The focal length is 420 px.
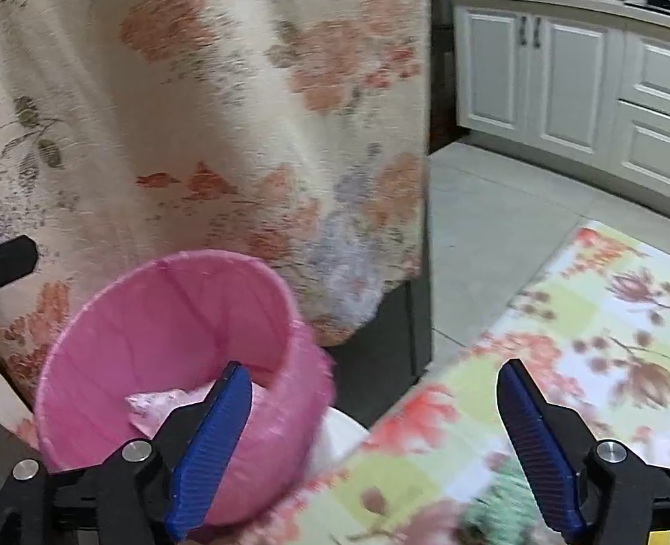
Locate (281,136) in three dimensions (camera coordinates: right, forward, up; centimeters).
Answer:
(-5.5, 40.3, 13.6)

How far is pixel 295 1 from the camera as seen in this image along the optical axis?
36.0 cm

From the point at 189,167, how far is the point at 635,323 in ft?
1.447

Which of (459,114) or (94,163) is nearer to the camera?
(94,163)

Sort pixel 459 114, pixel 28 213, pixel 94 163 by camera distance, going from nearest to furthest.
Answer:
pixel 28 213, pixel 94 163, pixel 459 114

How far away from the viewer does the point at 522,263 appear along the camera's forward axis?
1255 mm

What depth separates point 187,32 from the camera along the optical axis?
11.28 inches

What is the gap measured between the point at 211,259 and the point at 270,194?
3.52 inches

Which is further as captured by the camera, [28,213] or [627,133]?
[627,133]

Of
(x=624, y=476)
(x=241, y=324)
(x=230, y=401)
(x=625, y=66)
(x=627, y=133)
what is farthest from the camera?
(x=627, y=133)

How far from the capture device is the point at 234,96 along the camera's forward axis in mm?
337

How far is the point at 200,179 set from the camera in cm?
37.5

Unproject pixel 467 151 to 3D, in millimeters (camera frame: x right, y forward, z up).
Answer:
(634, 1888, 587)

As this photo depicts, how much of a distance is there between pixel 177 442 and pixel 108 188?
1.115 feet

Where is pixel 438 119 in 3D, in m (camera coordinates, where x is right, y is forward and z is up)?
(0.526, 2.013, 0.797)

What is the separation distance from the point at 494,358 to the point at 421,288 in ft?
1.579

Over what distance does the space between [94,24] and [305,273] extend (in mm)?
349

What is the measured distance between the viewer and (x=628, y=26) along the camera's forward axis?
3.255 ft

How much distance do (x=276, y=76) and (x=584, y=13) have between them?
1405 mm

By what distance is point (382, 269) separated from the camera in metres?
0.637

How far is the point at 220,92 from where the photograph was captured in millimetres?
327

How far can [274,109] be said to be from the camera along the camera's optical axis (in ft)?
1.264

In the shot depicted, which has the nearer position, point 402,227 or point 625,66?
point 402,227
